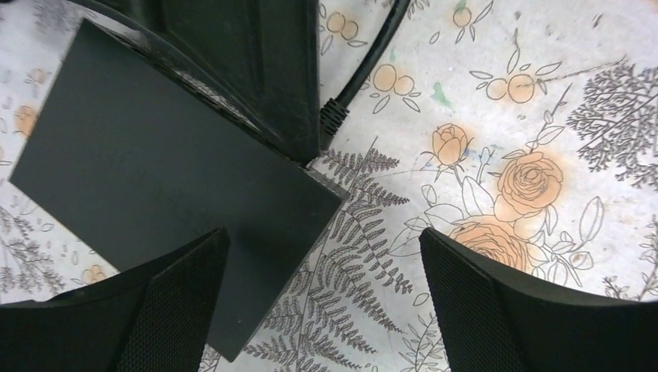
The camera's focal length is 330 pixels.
Is it point [606, 132] or point [132, 169] that's closer to the camera?
Point [606, 132].
Kindly provide the distance between the switch at [155, 179] and point [253, 310]. [mm]
Around 80 millimeters.
What's the depth of the switch at [155, 179] in this frame (mm)?
Around 162 millimeters.
